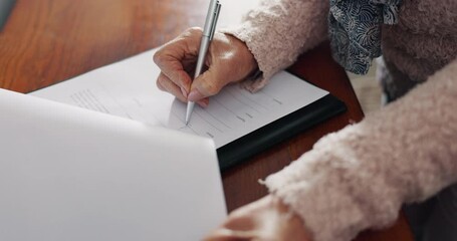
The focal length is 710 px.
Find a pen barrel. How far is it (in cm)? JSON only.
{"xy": [202, 55], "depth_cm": 70.3}
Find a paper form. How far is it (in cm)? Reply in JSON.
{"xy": [170, 111], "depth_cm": 69.9}
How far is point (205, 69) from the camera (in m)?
0.71
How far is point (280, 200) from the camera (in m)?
0.54
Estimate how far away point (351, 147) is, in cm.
55.0
